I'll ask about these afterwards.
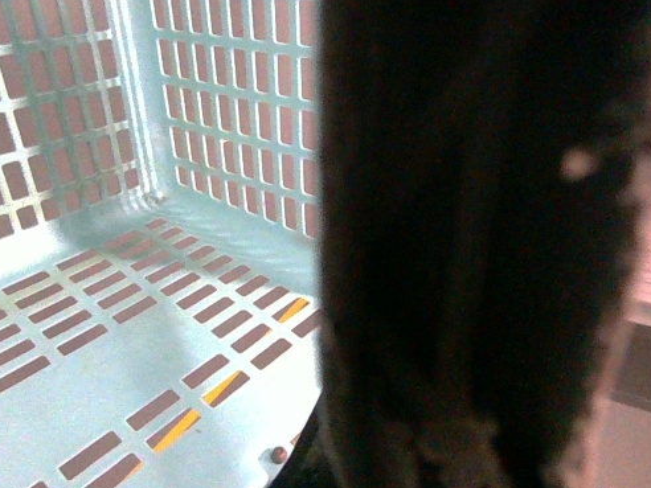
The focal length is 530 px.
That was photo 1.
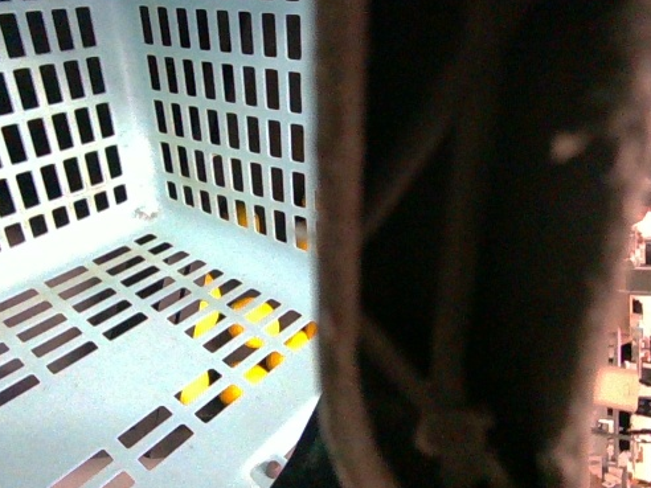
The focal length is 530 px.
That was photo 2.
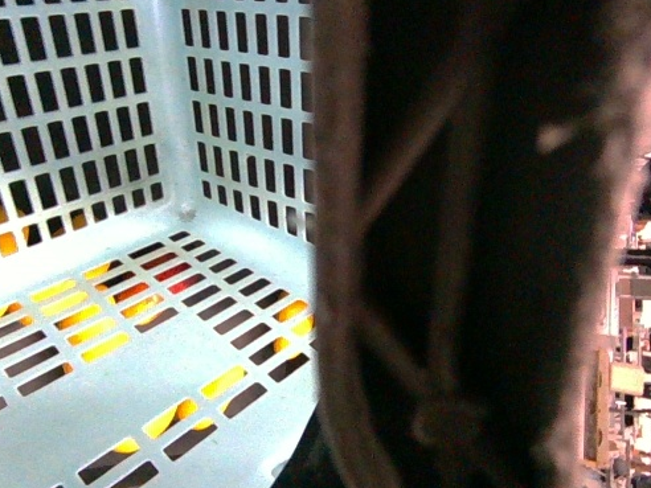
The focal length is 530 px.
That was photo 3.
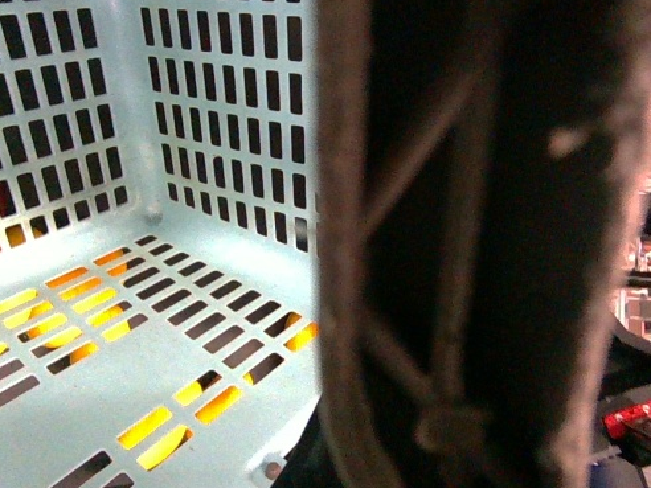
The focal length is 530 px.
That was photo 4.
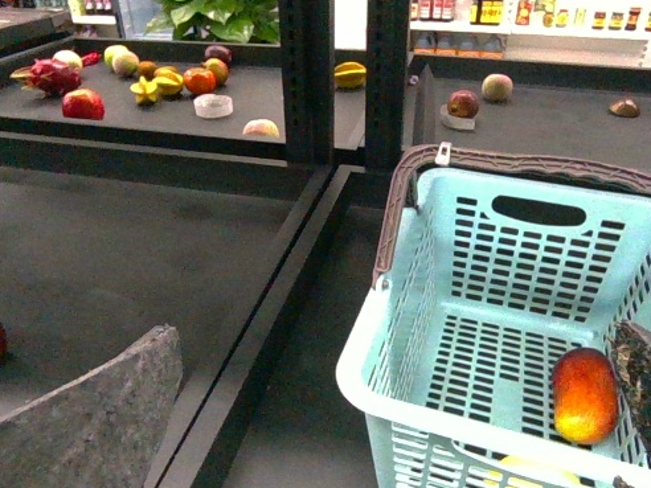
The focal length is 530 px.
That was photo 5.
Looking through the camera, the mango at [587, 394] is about 53.1 centimetres away.
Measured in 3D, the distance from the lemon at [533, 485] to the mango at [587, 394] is 20.8 centimetres.
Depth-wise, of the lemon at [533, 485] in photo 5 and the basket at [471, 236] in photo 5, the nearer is the lemon.
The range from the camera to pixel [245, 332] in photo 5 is 62.3 centimetres.
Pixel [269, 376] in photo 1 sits 23.7 centimetres from the camera.
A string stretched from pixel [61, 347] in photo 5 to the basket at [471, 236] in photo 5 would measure 54.3 centimetres.
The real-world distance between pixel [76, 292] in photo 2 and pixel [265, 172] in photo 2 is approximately 12.5 centimetres.
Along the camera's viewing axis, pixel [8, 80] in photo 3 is 26.1 centimetres out.
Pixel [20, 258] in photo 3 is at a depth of 29.9 centimetres.
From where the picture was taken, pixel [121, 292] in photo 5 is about 77.9 centimetres away.
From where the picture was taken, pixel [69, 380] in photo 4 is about 24.8 centimetres away.
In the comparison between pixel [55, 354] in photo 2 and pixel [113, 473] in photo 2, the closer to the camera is pixel [113, 473] in photo 2.
